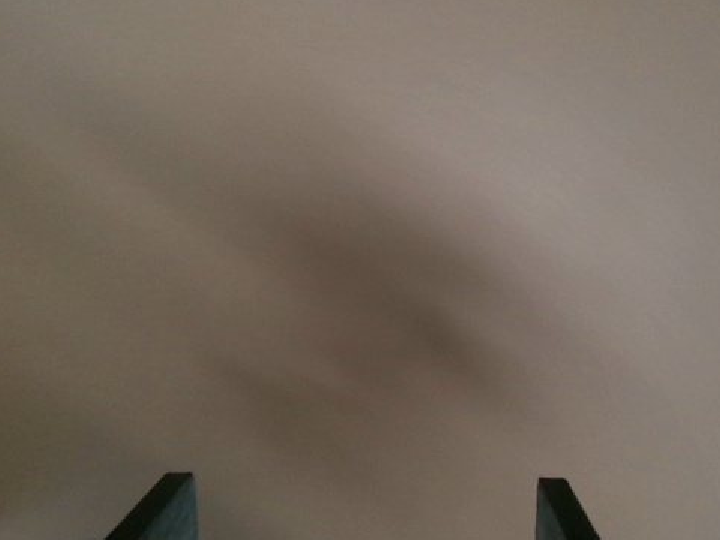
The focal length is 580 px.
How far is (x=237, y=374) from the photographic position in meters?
0.302

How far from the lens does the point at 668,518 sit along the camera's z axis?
0.275 m

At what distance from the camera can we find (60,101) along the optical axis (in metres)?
0.299

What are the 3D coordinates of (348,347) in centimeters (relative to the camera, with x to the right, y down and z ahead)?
(-0.5, 3.9, 29.1)

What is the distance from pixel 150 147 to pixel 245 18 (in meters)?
0.077

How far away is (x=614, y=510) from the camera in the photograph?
0.279 metres

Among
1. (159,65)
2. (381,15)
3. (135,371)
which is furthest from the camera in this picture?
(135,371)

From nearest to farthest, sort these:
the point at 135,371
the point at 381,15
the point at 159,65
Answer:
the point at 381,15 → the point at 159,65 → the point at 135,371

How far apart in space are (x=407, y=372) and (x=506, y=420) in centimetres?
5.5

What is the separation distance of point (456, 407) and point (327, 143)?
144 mm

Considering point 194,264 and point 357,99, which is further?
point 194,264

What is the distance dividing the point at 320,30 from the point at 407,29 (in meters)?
0.041

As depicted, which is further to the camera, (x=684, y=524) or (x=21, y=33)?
(x=21, y=33)

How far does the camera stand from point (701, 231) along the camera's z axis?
0.841 ft

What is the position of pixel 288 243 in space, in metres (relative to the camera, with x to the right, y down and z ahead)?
(-0.034, -0.013, 0.289)

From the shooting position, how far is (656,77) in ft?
0.825

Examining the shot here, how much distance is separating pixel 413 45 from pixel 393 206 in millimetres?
74

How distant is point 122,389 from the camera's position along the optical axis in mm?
314

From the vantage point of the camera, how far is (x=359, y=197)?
0.281 metres

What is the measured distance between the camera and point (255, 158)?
287 mm

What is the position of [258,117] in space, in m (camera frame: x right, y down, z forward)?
(-0.048, -0.073, 0.284)

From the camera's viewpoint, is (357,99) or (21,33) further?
(21,33)

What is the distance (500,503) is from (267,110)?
0.744ft
